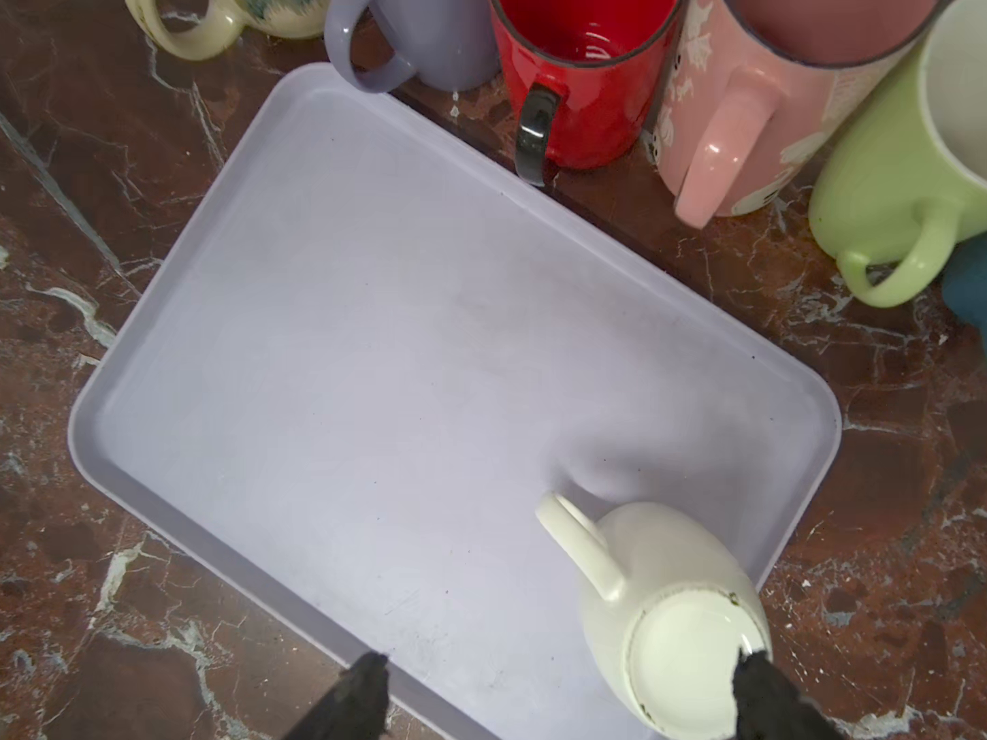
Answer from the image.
Prompt: Does the handle at 574,532 lie on the left-hand or right-hand side of the gripper?
[a] right
[b] left
Response: [a] right

Prompt: fingertips—the tray at 393,352 distance?
[a] 220 millimetres
[b] 475 millimetres
[c] 1025 millimetres
[d] 102 millimetres
Response: [a] 220 millimetres

Prompt: Is the cream mug at 674,619 left or right of the gripper, and by how much?
[a] 44 millimetres right
[b] 44 millimetres left
Response: [a] 44 millimetres right

